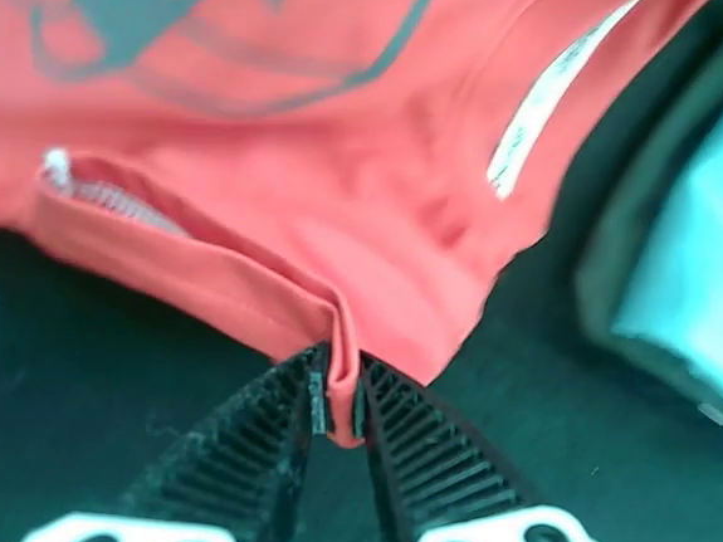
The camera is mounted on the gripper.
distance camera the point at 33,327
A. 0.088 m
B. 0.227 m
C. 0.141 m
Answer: B
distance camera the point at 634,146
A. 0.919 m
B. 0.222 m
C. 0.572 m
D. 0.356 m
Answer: B
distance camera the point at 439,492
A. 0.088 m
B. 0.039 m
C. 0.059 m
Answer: A
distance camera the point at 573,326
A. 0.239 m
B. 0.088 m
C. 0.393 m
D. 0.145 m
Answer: A
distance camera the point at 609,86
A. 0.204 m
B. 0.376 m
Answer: A
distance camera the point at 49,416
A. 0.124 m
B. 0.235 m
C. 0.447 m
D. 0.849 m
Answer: B
